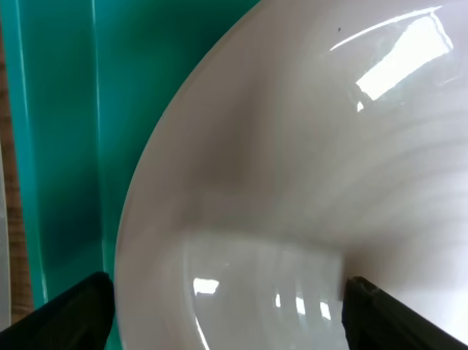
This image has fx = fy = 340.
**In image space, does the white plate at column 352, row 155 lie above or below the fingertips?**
above

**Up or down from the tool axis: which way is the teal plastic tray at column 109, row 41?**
up

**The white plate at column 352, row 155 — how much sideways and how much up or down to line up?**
1.3 inches right / 1.5 inches up

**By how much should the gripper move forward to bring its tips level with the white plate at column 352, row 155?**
0.4 inches

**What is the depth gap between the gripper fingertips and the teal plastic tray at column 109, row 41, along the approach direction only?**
1.1 inches

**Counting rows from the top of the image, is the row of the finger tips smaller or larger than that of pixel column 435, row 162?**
larger

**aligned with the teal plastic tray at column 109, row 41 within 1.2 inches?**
no

